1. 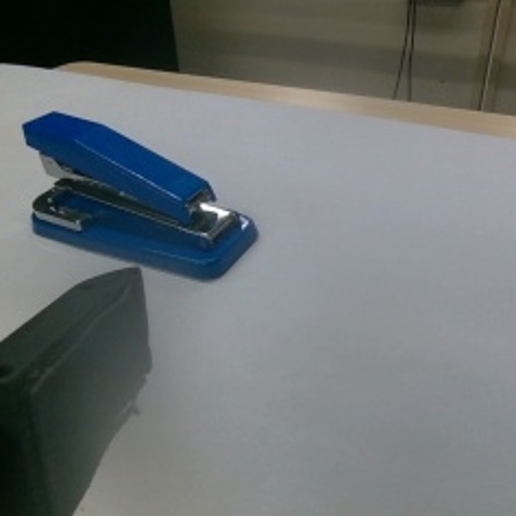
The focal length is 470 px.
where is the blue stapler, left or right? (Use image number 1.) left
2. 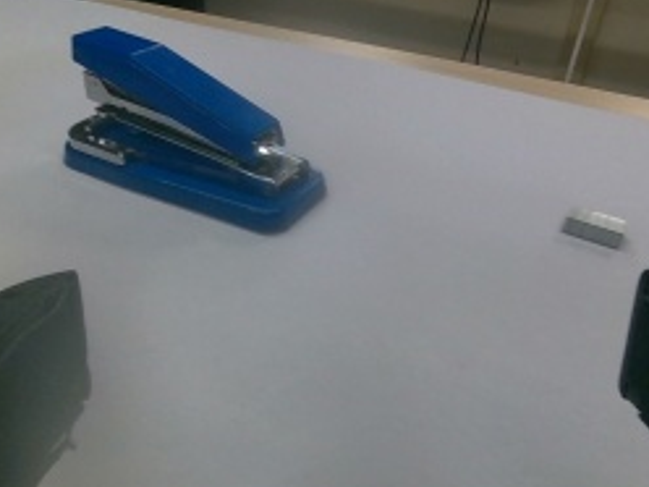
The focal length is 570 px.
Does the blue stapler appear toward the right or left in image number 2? left
